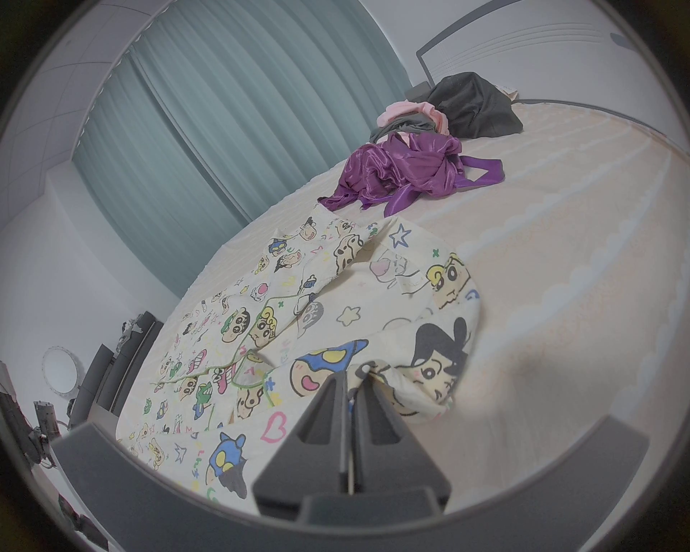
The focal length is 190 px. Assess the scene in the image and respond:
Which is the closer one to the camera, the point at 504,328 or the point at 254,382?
the point at 504,328

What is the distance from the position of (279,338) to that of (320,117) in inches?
59.29

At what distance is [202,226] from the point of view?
1.45 meters

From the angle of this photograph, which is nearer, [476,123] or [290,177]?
[476,123]

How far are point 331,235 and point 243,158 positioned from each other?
1.47m

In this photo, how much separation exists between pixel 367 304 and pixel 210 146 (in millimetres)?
1761

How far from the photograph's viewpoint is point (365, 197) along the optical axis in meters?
0.31

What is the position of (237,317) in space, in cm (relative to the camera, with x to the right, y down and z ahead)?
(-15.5, 6.1, 24.4)

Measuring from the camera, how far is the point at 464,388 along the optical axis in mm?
78

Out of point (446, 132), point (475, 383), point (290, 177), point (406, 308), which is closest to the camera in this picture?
point (475, 383)

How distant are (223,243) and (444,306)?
1934mm

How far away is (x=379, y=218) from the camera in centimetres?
25.6

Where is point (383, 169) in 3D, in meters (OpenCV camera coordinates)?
(0.061, -0.167, 0.266)

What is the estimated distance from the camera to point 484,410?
6.6cm

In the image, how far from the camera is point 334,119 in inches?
43.40

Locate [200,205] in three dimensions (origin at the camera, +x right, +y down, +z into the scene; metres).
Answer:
(-1.279, -0.627, 1.335)

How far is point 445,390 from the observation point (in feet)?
0.23

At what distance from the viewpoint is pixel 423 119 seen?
28.5 cm

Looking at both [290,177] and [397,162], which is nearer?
[397,162]

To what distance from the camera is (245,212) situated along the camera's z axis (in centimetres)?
143.7

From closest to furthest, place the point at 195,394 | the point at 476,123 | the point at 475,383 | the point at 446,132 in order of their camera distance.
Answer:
the point at 475,383 → the point at 195,394 → the point at 476,123 → the point at 446,132

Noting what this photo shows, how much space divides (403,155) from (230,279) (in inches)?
19.79

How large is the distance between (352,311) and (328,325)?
25mm
